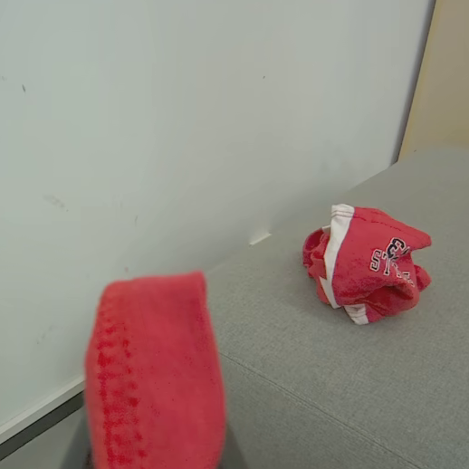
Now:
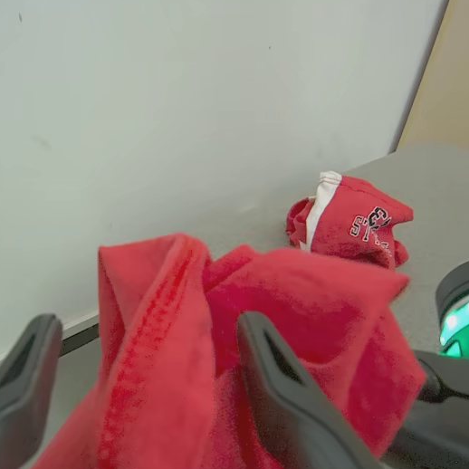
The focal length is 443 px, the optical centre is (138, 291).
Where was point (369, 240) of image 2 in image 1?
[391, 273]
